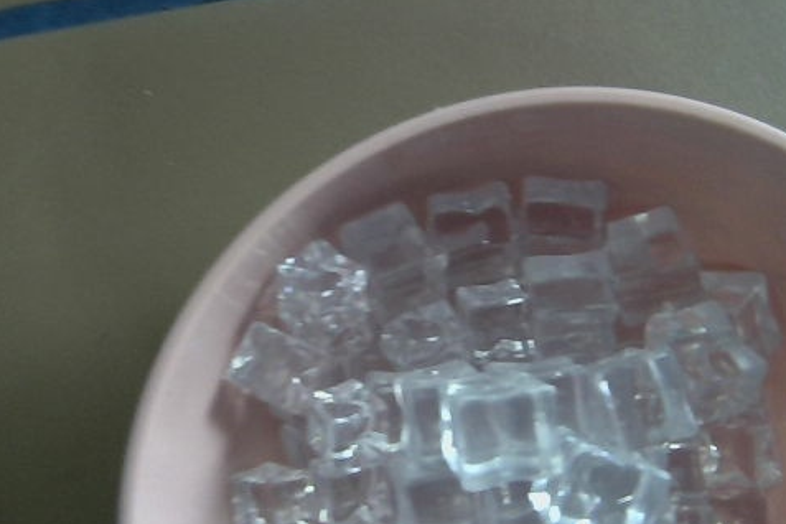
Q: Must the pink bowl near 765,203 go left or right to be in the horizontal centre of the picture?
A: Left.
Q: Assess: is the ice near 562,216 too wide for a finger spread of 1 centimeter? (Y/N)
A: Y.
Q: To reach the ice near 562,216, which way would the pink bowl near 765,203 need to slide across the image, right or left?
A: Left.
